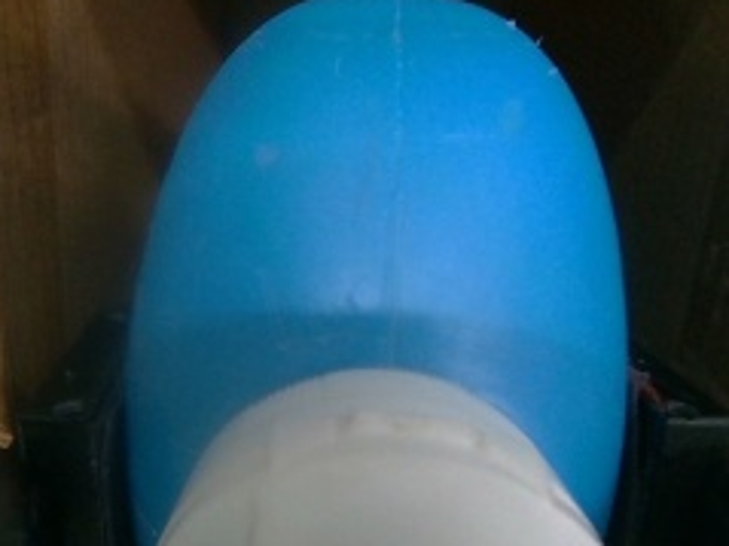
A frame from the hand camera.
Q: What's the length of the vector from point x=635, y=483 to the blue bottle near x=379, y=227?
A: about 1.7 inches
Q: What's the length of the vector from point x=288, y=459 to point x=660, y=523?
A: about 1.9 inches
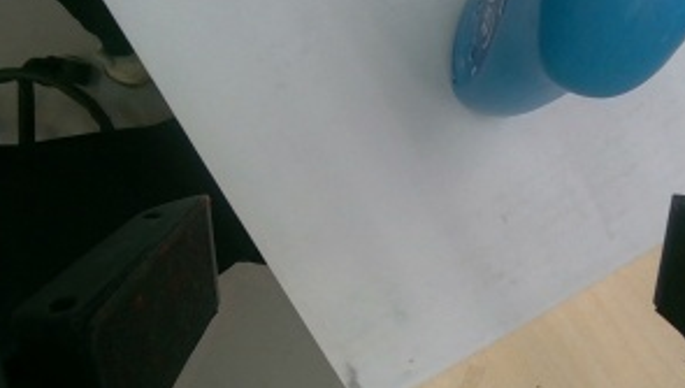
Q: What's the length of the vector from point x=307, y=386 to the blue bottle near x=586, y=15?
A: about 45.0 inches
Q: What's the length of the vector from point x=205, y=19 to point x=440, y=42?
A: about 6.0 inches
